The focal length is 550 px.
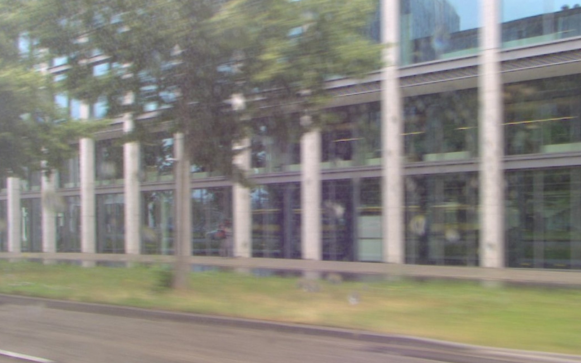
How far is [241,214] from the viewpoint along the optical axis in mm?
25079

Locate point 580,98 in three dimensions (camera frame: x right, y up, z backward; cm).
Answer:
(1031, 280, -1933)

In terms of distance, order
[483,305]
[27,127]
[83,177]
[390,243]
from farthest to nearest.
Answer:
[83,177], [390,243], [27,127], [483,305]

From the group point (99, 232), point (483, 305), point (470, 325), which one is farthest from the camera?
point (99, 232)

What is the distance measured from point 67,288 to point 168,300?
3535mm

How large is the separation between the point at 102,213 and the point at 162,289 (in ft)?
76.1

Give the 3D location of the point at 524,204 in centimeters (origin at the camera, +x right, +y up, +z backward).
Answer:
(874, -84, -2010)

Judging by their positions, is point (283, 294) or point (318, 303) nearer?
point (318, 303)

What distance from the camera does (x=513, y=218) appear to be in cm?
2170

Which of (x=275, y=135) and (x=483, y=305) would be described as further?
(x=275, y=135)

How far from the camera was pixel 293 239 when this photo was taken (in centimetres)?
2832

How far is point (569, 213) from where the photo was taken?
19.2 meters

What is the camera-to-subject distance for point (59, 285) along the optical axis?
1325 centimetres

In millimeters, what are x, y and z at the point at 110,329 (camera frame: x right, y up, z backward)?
(-2746, -2181, -8348)

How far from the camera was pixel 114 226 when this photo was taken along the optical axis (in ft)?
108

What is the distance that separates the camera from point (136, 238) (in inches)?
1154

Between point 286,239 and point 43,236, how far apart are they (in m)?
18.8

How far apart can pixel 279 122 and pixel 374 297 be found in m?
4.27

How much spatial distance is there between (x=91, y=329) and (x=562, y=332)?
272 inches

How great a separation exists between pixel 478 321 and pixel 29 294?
31.2ft

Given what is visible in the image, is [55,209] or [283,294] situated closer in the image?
[283,294]

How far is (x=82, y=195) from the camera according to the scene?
31660 mm

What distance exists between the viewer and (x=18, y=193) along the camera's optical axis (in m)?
35.9
